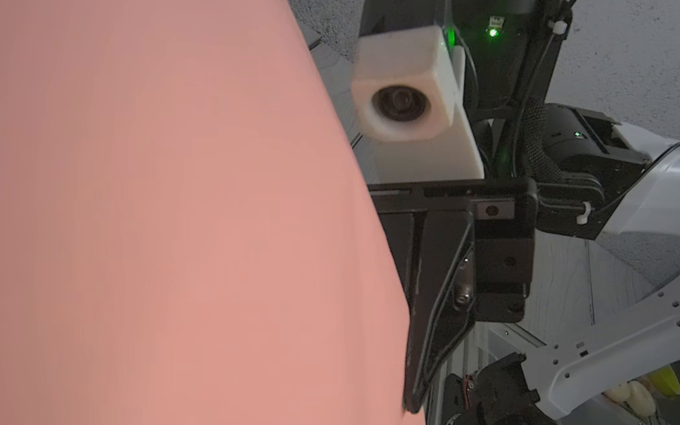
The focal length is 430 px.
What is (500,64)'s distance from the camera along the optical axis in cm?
23.1

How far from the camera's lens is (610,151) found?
0.268 m

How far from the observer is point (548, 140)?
269 mm

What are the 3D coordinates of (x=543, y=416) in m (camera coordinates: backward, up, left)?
(-0.438, -0.209, -0.222)

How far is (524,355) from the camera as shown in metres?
0.470

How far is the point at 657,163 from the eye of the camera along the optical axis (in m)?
0.278

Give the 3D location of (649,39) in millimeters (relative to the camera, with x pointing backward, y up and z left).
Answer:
(-572, 203, -395)

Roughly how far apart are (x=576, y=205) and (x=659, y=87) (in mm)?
462

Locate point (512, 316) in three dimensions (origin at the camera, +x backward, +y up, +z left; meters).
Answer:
(-0.217, -0.052, -0.090)

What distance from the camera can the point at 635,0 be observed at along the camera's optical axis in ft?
1.841

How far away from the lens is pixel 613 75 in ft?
1.963

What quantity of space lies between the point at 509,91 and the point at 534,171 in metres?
0.046

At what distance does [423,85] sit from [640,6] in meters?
0.577

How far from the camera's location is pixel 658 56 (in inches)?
22.69

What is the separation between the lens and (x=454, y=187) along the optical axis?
0.207 meters

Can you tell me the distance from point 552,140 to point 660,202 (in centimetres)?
9.5
